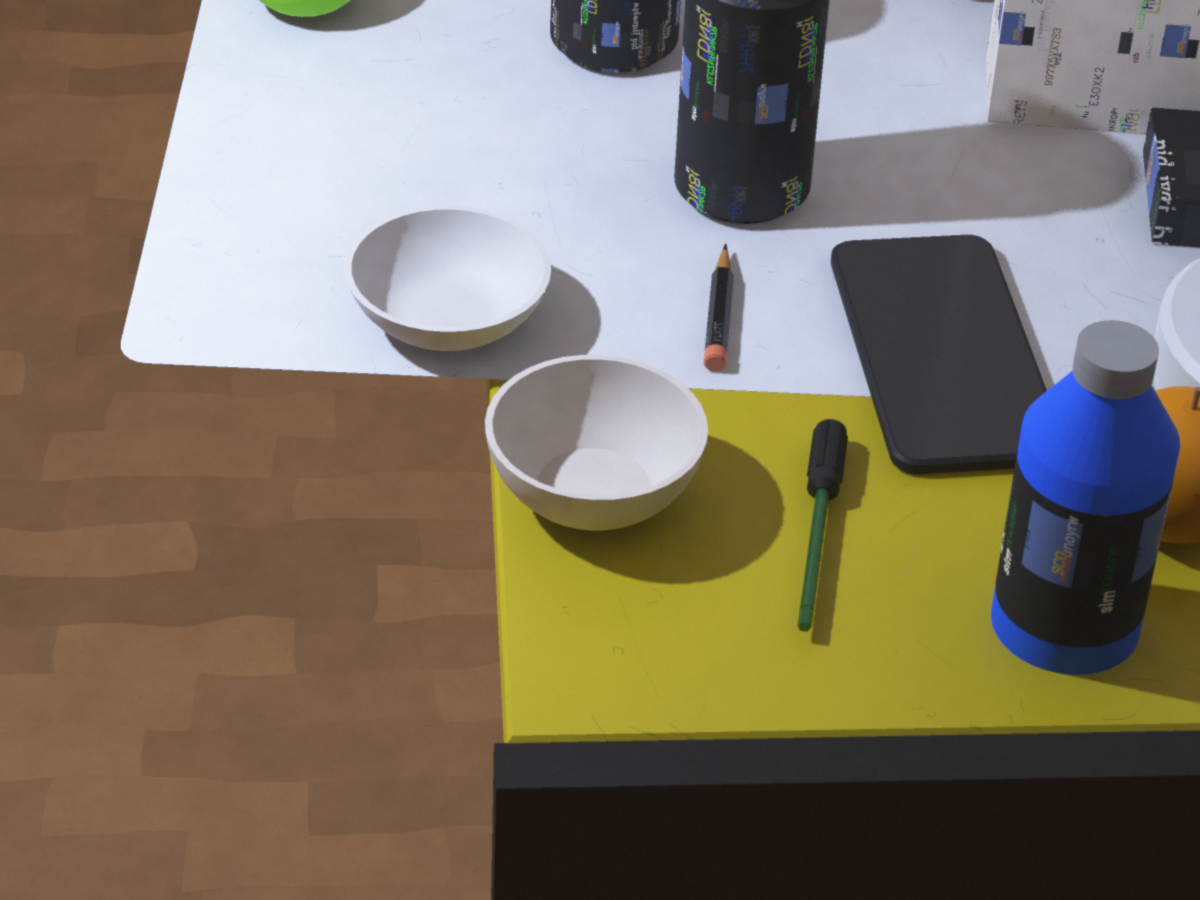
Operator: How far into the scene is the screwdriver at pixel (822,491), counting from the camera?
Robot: 1.24 m.
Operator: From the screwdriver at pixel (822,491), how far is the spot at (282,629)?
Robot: 1.25 m.
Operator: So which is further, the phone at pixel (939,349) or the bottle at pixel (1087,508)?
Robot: The phone.
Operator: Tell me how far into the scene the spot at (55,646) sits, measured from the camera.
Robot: 2.41 m.
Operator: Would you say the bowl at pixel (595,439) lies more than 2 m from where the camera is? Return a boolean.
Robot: False
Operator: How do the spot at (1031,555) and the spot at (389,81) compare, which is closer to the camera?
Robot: The spot at (1031,555).
